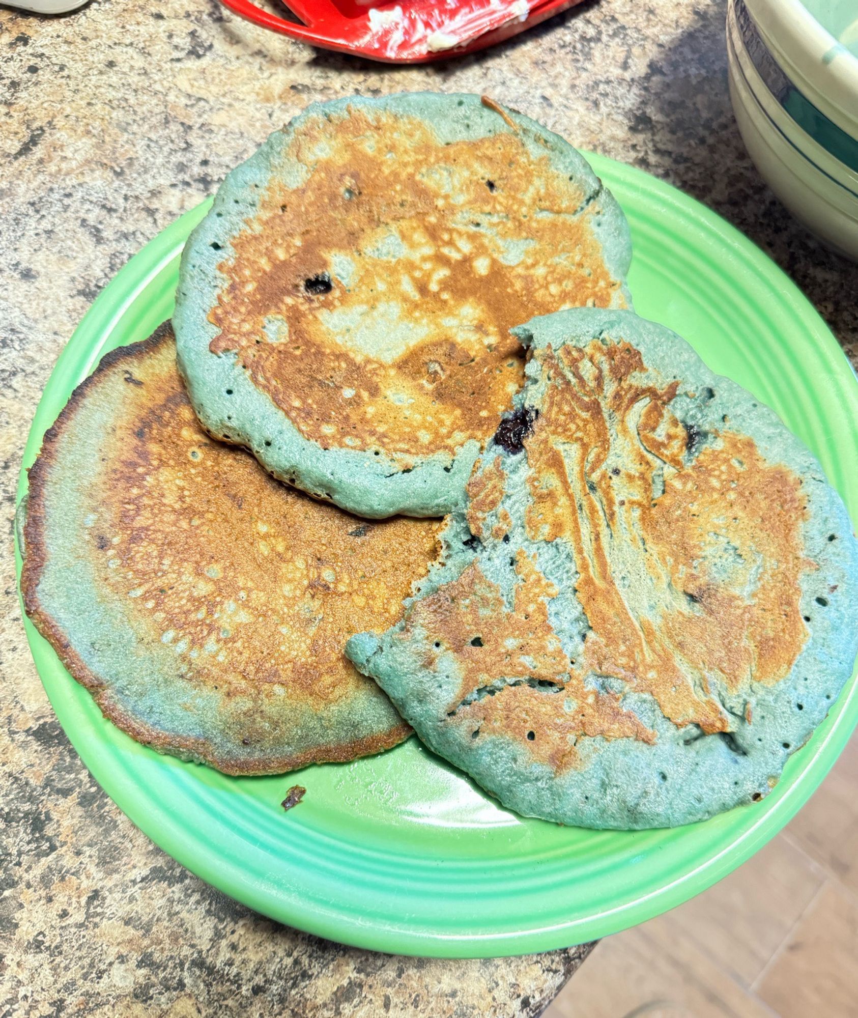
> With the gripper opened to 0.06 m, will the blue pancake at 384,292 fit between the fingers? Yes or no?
No
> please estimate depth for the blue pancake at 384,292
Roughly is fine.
About 0.33 m
